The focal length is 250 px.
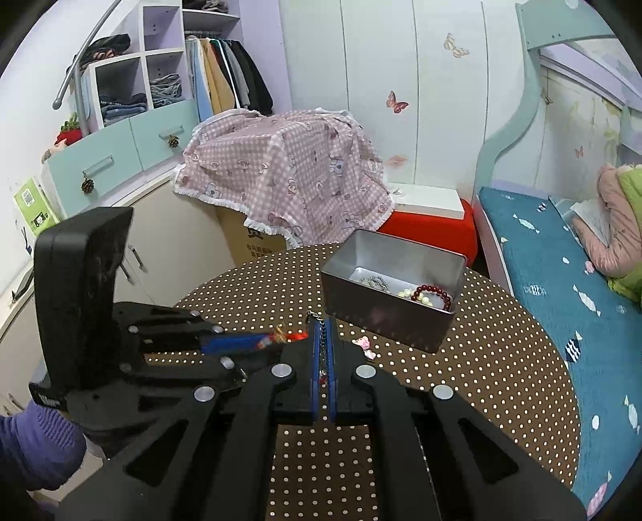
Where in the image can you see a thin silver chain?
(322,353)

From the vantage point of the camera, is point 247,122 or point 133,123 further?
point 247,122

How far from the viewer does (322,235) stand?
1.07 m

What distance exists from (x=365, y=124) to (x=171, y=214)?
112.1cm

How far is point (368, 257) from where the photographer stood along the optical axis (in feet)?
1.08

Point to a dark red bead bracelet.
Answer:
(435, 291)

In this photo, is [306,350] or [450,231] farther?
[450,231]

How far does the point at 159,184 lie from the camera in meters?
0.77

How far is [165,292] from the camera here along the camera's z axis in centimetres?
87.0

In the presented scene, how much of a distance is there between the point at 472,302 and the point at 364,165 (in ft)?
3.38

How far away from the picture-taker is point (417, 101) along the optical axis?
106.7 cm

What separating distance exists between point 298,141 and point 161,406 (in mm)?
875

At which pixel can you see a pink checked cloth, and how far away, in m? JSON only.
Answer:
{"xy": [280, 180], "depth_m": 0.778}

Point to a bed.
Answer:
[562,289]

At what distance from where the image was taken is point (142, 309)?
0.495ft

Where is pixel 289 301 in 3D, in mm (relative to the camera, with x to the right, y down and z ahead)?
(-40, 53, 318)

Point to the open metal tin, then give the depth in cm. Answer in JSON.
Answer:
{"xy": [384, 320], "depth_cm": 24.2}

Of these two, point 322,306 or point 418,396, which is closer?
point 418,396

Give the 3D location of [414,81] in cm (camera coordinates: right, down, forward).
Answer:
(50.4, -96.3, 100.1)

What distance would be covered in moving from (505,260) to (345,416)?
0.98 meters

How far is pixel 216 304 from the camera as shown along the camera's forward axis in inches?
12.73

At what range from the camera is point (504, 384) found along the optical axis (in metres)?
0.18
